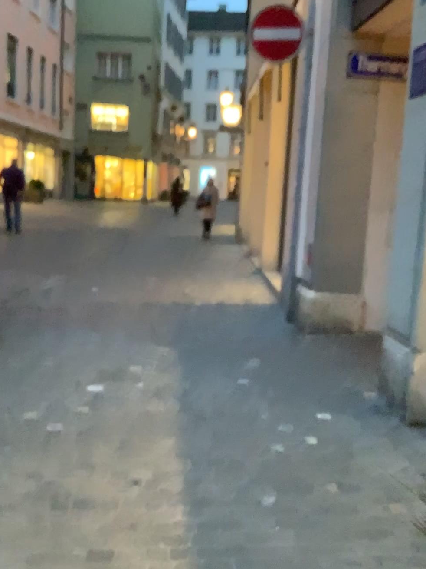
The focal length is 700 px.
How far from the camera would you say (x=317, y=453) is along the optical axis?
3424mm

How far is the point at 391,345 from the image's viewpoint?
4.36 meters

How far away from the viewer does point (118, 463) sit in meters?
3.24

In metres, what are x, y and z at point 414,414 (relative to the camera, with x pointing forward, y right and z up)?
(3.68, 1.07, -0.69)

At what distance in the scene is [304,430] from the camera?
3729 mm

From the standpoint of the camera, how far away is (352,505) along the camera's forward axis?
9.42 feet

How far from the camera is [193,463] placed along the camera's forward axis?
3267 millimetres

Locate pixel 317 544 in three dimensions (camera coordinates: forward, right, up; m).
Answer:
(2.54, 0.38, -0.96)

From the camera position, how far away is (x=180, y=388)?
173 inches

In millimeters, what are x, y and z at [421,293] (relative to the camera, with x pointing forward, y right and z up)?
(3915, 1172, -53)

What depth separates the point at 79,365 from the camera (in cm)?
480

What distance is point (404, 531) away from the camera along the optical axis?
106 inches
